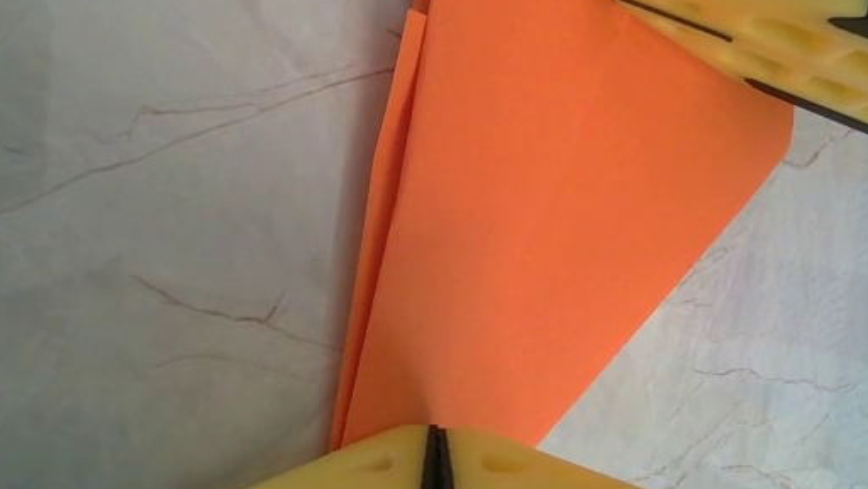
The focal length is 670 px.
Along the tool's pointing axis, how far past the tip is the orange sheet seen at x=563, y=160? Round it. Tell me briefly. About 3 centimetres.
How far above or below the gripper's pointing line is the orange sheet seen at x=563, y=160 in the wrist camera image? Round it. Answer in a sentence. The orange sheet seen at x=563, y=160 is 3 centimetres up.
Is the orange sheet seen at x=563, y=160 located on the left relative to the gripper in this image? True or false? false
